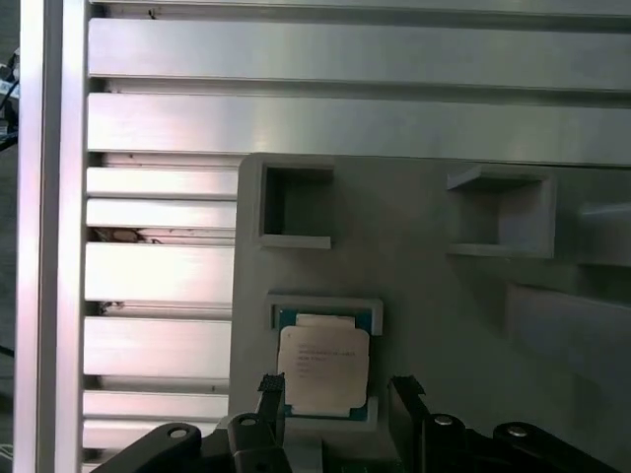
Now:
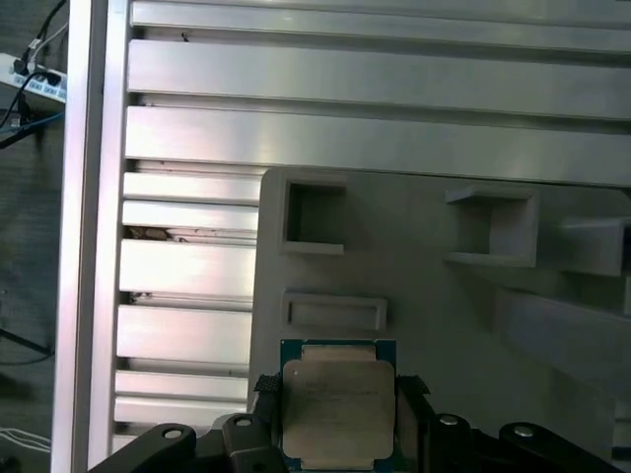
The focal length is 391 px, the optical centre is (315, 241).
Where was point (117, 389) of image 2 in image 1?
[85, 412]
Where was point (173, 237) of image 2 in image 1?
[144, 239]
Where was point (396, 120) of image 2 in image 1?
[391, 100]
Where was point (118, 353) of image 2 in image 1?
[86, 370]
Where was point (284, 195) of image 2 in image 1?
[260, 181]
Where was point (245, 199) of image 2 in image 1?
[226, 194]
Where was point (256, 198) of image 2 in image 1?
[236, 190]
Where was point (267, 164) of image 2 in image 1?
[250, 153]
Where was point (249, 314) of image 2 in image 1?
[230, 322]
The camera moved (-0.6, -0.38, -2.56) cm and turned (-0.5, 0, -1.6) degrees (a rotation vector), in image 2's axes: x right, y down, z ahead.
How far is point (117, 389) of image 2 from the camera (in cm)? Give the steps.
Match in image 1: (85, 412)
Lens distortion: small
Corrected for the turn = (85, 412) rotated by (0.5, 0, 1.6) degrees = (81, 401)
Parallax in x = 81 − 117 = -36 px
Pixels from centre = 81 − 315 = -234 px
Depth = (focal length × move right − pixels from centre × move ahead) ÷ parallax = (391 × (-0.6) − (-234) × (-2.56)) ÷ (-36) = (-234.6 − 599.04) ÷ (-36) = -833.64 ÷ (-36) = 23.2 cm
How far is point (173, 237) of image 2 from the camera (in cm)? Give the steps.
Match in image 1: (144, 239)
Lens distortion: small
Corrected for the turn = (144, 239) rotated by (0.5, 0, 1.6) degrees = (144, 231)
Parallax in x = 144 − 173 = -29 px
Pixels from centre = 144 − 315 = -171 px
Depth = (focal length × move right − pixels from centre × move ahead) ÷ parallax = (391 × (-0.6) − (-171) × (-2.56)) ÷ (-29) = (-234.6 − 437.76) ÷ (-29) = -672.36 ÷ (-29) = 23.2 cm
